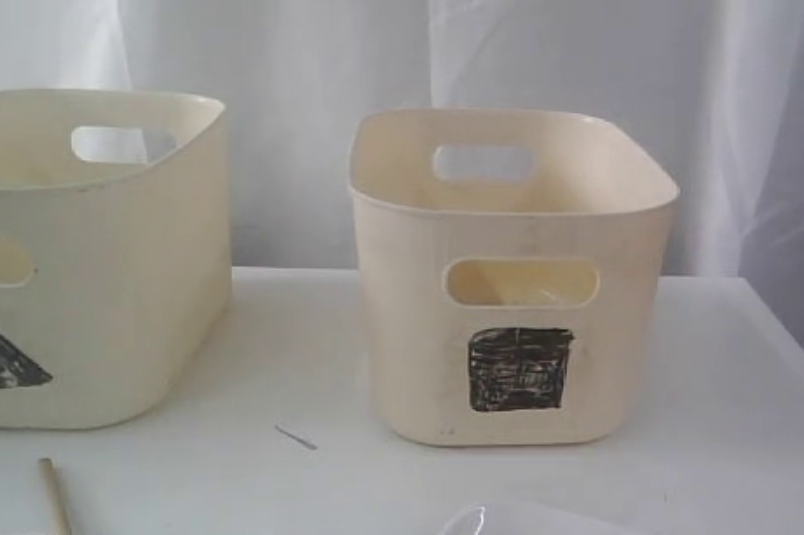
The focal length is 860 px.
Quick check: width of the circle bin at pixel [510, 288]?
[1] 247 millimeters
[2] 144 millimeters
[2]
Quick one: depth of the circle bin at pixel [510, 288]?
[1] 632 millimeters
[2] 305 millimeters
[1]
